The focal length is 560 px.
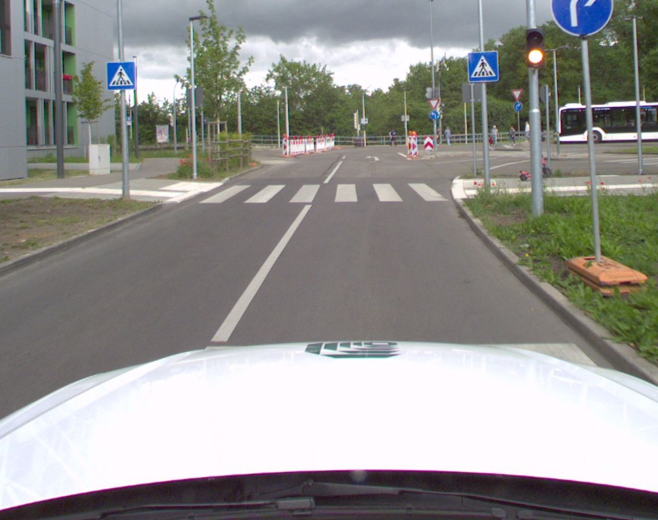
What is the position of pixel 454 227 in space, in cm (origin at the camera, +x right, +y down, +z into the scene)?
(199, -52, 894)

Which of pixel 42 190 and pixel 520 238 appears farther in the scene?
pixel 42 190

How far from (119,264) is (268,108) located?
64844mm

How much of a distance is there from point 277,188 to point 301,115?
51.7 m

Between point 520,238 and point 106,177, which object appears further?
point 106,177

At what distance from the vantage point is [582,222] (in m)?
7.77

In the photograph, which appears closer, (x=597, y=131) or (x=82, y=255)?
(x=82, y=255)

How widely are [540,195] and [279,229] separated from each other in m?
4.18

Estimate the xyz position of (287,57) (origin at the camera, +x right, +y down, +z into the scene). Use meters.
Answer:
(-5.16, -24.97, 67.33)

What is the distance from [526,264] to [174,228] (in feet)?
18.5

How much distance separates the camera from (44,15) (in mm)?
30893

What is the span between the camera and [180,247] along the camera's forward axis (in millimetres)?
7880

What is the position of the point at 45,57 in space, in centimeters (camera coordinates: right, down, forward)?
(-1644, -1146, 3129)

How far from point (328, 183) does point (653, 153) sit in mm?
19224

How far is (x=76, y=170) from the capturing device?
2163 centimetres

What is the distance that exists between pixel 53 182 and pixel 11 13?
5.86 m

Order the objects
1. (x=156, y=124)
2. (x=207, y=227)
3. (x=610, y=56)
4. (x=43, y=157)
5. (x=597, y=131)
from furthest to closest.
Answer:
(x=610, y=56)
(x=156, y=124)
(x=597, y=131)
(x=43, y=157)
(x=207, y=227)

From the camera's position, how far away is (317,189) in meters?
14.8

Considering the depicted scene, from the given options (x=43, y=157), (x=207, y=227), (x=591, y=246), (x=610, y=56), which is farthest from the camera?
(x=610, y=56)

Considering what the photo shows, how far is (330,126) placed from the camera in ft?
213

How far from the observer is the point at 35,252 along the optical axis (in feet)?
23.3

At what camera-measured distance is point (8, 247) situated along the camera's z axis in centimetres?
737

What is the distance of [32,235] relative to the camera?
27.0 feet
